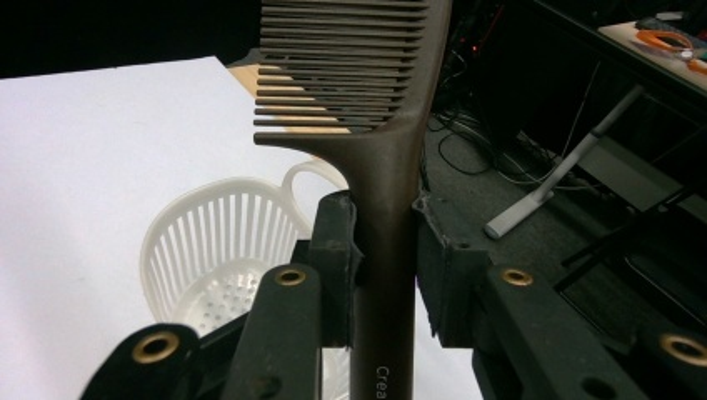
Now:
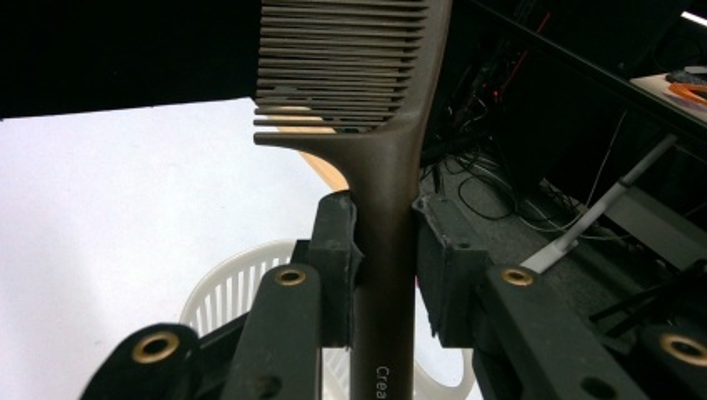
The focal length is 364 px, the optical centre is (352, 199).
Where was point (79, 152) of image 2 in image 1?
[45, 113]
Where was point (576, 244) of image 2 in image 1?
[551, 195]
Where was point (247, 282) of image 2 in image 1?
[208, 218]
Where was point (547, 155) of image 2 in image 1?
[524, 109]
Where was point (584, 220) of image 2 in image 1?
[558, 171]
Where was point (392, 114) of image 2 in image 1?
moved
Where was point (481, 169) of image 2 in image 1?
[461, 125]
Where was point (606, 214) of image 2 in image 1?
[579, 164]
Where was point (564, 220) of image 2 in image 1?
[541, 173]
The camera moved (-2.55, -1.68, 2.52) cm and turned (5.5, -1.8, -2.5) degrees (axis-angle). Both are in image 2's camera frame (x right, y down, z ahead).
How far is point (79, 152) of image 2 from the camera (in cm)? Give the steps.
Match in image 1: (45, 113)
Lens distortion: small
Corrected for the turn = (45, 113) rotated by (-5.5, 1.8, 2.5) degrees = (73, 138)
Shift in y = 138 − 152 = -14 px
Pixels from centre = 138 − 199 = -61 px
Depth = (focal length × move down − pixels from centre × move ahead) / shift = (364 × (-1.68) − (-61) × 2.52) / (-14) = (-611.52 − (-153.72)) / (-14) = -457.8 / (-14) = 32.7 cm
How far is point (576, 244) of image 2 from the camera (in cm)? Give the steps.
Match in image 1: (551, 195)
Lens distortion: small
Corrected for the turn = (551, 195) rotated by (-5.5, 1.8, 2.5) degrees = (566, 239)
Shift in x = 566 − 576 = -10 px
Pixels from centre = 566 − 352 = 214 px
Depth = (focal length × move right − pixels from centre × move ahead) / shift = (364 × (-2.55) − 214 × 2.52) / (-10) = (-928.2 − 539.28) / (-10) = -1467.48 / (-10) = 146.7 cm
